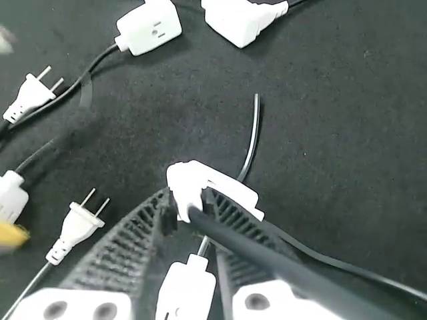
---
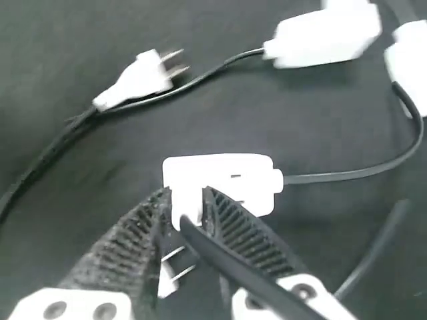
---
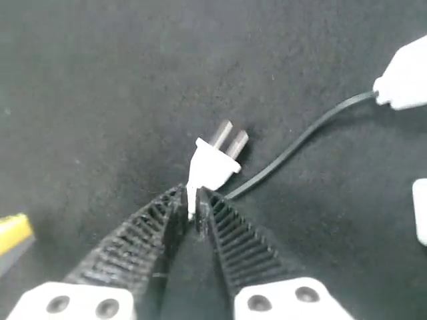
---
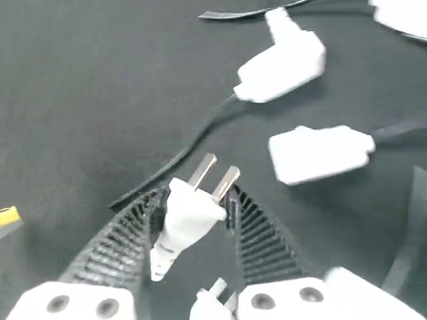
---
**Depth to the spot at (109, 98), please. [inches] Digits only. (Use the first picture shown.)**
9.7

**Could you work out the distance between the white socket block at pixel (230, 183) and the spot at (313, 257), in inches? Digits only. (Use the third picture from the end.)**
3.2

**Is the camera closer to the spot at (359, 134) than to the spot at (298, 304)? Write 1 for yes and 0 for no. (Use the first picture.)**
0

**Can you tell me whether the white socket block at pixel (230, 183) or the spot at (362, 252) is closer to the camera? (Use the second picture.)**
white socket block at pixel (230, 183)

